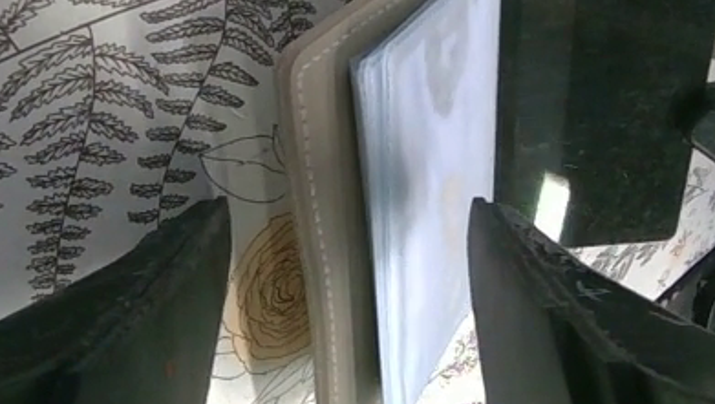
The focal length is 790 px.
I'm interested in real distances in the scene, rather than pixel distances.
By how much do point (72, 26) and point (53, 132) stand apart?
0.67 inches

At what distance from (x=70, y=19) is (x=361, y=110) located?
0.05 m

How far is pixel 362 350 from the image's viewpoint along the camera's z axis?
0.17 meters

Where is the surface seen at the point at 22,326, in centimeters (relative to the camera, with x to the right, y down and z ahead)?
(-3.6, 1.3, 8.6)

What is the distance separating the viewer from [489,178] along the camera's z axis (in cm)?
19.4

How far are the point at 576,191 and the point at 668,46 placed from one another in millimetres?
43

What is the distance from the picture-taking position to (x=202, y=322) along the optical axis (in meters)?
0.12

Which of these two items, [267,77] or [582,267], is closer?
[582,267]

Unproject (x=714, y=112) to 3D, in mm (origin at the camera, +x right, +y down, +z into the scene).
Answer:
(87, -22, 190)

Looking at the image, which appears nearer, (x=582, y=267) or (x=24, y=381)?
(x=24, y=381)

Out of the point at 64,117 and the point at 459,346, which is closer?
the point at 64,117

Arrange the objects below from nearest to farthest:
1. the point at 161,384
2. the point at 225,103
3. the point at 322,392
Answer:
the point at 161,384
the point at 225,103
the point at 322,392

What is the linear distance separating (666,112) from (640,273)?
0.15 meters

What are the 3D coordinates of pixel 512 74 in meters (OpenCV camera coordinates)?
(0.036, -0.030, 0.182)

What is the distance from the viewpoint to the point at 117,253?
0.14m

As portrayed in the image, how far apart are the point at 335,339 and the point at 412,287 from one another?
0.065 ft

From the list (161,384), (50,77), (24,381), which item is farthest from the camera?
(50,77)

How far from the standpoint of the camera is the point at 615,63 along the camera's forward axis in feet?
0.60

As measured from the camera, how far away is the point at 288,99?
0.451ft

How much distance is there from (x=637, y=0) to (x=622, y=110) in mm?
28

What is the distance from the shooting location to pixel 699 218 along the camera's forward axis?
0.36 metres

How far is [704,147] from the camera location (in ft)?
0.64

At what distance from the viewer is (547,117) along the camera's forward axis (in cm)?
18.9
